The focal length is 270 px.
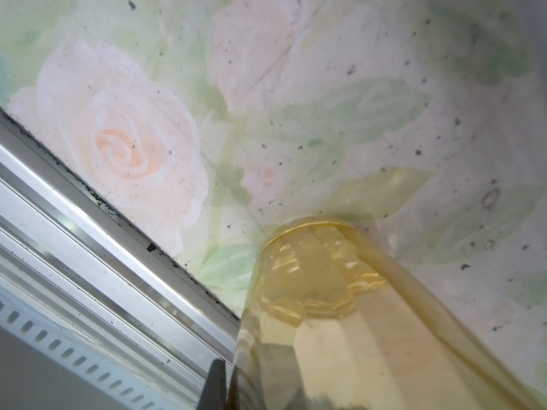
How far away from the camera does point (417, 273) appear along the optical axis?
145 millimetres

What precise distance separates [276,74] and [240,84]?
1.4 centimetres

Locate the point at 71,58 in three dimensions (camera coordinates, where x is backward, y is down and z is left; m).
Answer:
(-0.098, -0.054, 0.080)

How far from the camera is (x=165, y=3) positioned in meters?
0.093

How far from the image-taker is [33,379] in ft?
0.605

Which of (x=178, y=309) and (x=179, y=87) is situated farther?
(x=178, y=309)

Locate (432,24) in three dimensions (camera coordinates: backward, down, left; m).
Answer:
(-0.101, -0.055, -0.051)

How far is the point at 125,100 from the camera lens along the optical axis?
105 mm

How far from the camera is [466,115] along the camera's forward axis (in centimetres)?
11.4

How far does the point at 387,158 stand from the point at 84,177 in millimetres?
138

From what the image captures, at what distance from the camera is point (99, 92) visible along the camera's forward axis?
103mm

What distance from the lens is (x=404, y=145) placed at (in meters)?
0.118

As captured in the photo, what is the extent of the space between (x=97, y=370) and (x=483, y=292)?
25.2 cm

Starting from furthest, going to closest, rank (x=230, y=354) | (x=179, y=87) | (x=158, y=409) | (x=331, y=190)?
(x=158, y=409) > (x=230, y=354) > (x=331, y=190) > (x=179, y=87)

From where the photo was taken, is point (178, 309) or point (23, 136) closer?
point (23, 136)

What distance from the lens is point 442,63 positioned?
4.18 inches

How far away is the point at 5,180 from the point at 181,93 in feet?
0.349
